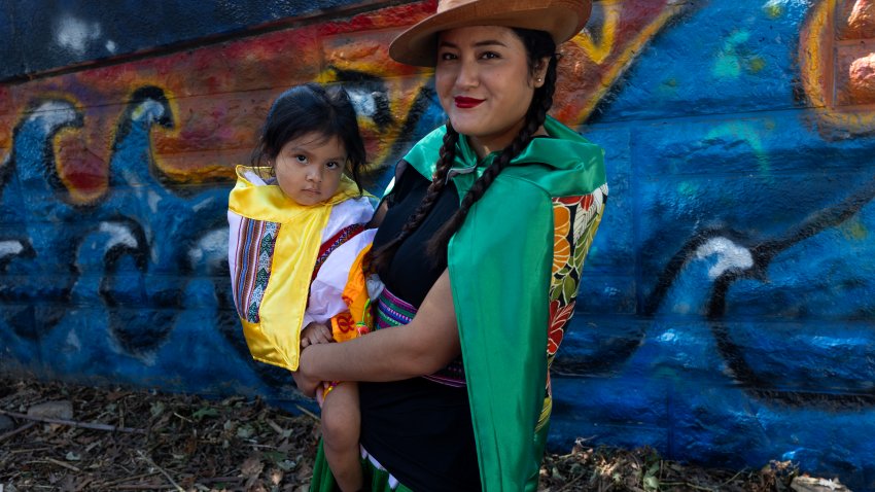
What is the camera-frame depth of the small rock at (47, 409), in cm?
460.9
